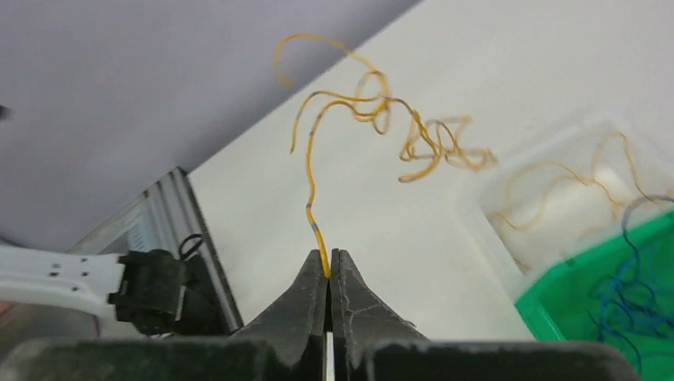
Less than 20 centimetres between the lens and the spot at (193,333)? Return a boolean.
false
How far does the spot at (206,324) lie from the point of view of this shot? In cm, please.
58.0 centimetres
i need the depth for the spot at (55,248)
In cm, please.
80.7 centimetres
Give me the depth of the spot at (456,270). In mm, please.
505 millimetres
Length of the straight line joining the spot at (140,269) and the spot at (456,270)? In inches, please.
14.1 inches
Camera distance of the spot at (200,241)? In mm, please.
686 millimetres
